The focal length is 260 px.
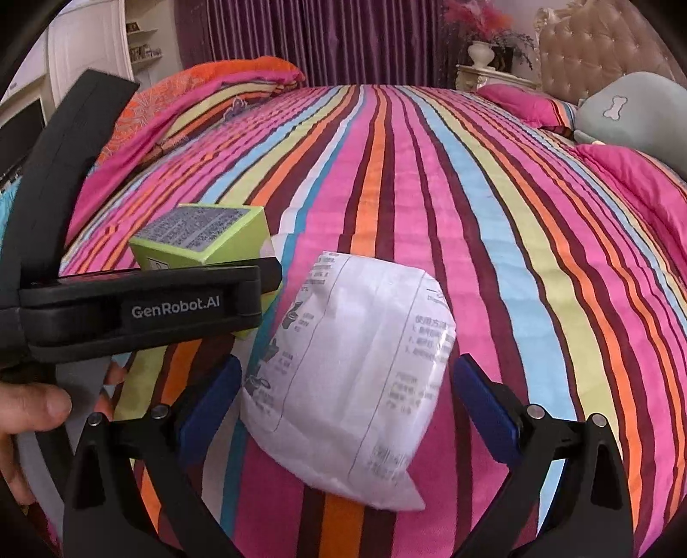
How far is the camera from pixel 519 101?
1.795 ft

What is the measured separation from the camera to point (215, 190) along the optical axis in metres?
0.265

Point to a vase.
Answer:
[480, 60]

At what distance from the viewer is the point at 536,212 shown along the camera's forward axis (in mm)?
207

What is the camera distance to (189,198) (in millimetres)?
265

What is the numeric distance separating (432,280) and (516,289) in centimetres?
9.6

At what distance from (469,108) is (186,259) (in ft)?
2.574

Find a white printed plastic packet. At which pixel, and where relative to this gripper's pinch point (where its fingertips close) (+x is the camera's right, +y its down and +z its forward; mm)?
(351, 377), offset (0, -4, -43)

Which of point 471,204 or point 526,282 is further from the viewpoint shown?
point 471,204

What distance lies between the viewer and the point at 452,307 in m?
0.143

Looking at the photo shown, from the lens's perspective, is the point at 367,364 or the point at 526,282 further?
the point at 526,282

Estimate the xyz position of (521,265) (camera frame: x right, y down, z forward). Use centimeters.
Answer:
(12.5, -1.2, 16.1)

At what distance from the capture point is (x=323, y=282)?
0.107 metres

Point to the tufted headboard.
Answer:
(600, 43)

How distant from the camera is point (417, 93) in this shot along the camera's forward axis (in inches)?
27.56

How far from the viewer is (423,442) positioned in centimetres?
9.6

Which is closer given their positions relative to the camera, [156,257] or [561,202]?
[156,257]

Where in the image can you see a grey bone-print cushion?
[631, 112]

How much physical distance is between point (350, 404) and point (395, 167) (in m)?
0.256

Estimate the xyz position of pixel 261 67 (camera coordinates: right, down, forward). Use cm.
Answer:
(-31.9, -78.5, 67.9)

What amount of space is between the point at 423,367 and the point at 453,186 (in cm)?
21.4
